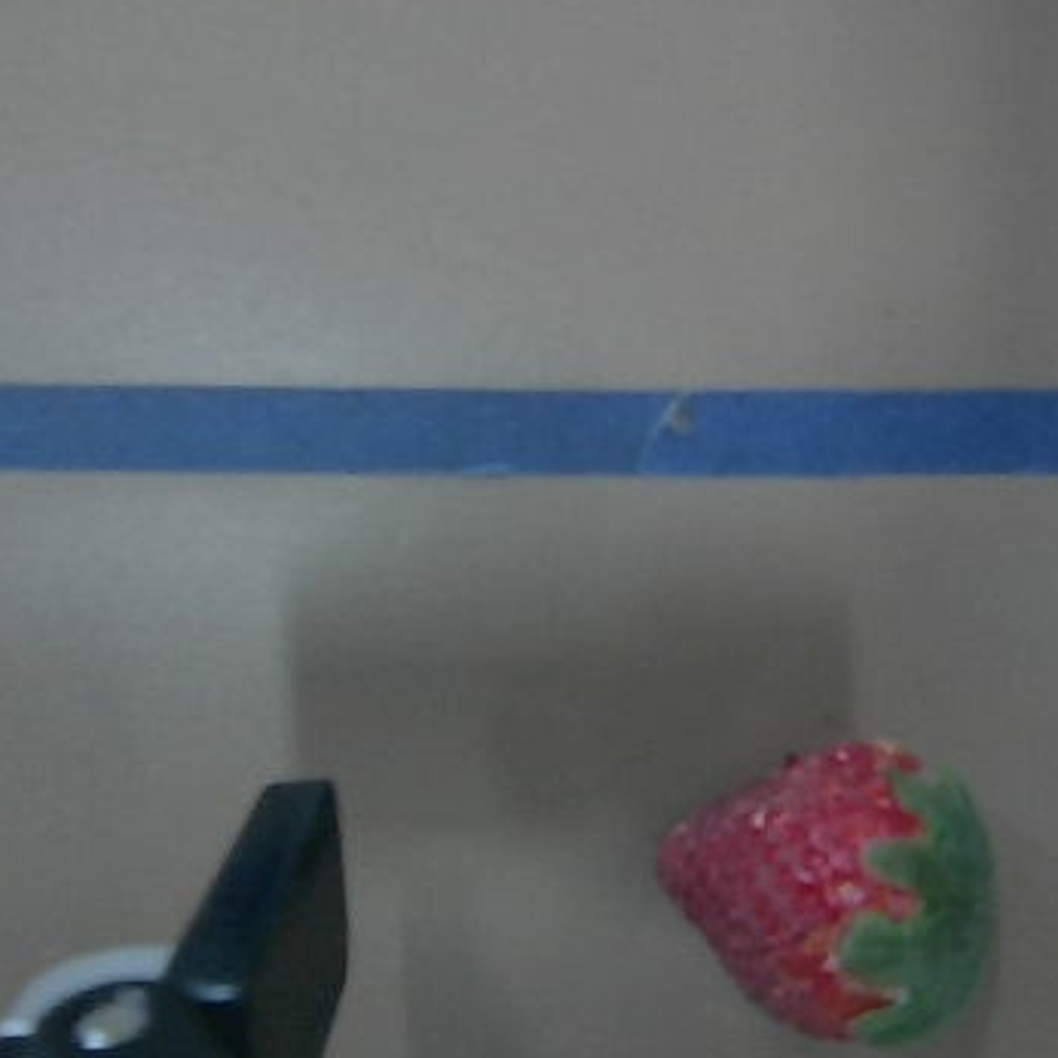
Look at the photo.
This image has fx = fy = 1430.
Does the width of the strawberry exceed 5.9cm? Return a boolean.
false
